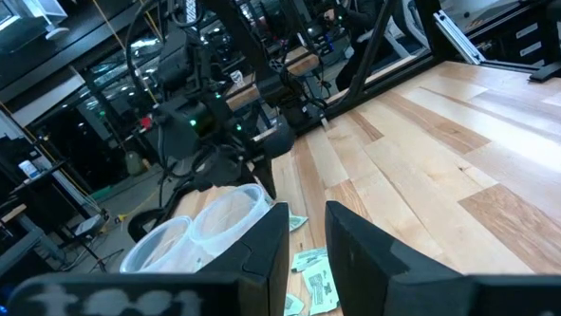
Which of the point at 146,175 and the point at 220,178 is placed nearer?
the point at 220,178

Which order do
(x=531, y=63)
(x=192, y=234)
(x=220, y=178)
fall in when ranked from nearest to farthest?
(x=192, y=234), (x=220, y=178), (x=531, y=63)

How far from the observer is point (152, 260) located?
0.42 m

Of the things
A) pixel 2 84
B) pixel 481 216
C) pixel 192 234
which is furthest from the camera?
pixel 2 84

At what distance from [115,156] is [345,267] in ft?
15.57

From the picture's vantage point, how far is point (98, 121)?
408.8 cm

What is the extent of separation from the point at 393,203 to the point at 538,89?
10.83 inches

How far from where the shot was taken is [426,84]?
24.84 inches

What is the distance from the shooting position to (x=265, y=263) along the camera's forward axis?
2.51 inches

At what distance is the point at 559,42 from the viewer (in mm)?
680

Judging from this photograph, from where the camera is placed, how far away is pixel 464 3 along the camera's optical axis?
3375 millimetres

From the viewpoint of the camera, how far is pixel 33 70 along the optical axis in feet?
12.56

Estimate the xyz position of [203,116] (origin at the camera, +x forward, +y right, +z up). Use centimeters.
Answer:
(41.4, -10.3, 5.6)

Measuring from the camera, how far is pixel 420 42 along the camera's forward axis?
0.75 meters

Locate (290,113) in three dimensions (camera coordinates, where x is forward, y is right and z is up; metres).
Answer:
(0.740, 0.025, 0.107)

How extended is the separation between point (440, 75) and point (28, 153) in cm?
447.4

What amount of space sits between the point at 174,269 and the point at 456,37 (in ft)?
2.21

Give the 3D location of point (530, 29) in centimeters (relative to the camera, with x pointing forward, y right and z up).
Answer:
(67.8, 55.4, 28.5)

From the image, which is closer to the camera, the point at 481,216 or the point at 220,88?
the point at 481,216

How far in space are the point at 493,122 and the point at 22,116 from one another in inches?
196.82

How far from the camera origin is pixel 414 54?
77.2 centimetres

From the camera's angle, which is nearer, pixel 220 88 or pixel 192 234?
pixel 192 234

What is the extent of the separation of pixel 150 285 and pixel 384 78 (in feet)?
2.58
